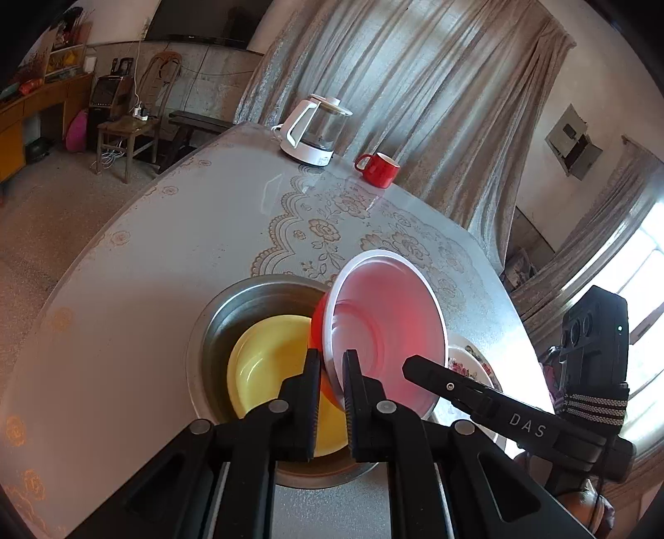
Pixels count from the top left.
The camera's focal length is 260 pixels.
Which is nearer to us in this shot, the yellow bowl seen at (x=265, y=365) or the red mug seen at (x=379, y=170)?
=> The yellow bowl.
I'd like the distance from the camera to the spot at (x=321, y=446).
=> 15.5 centimeters.
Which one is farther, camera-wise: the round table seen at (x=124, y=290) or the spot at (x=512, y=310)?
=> The spot at (x=512, y=310).
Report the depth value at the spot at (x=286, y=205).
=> 41.0 centimeters.
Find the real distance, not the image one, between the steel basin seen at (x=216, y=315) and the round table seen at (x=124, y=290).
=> 12.1 centimeters.
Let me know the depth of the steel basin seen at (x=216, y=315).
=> 17.1 centimeters.
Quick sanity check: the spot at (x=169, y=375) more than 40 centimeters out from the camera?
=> Nope.
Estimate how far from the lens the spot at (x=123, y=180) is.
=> 124.7 centimeters.
